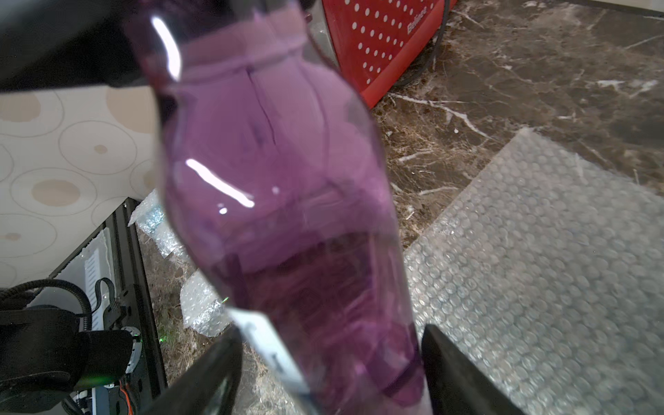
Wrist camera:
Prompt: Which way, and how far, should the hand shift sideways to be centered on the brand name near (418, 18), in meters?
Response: Right 0.118 m

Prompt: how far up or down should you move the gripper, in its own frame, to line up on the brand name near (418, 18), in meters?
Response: Up 0.161 m

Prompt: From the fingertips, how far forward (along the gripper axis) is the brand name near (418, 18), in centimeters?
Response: 33.1 cm

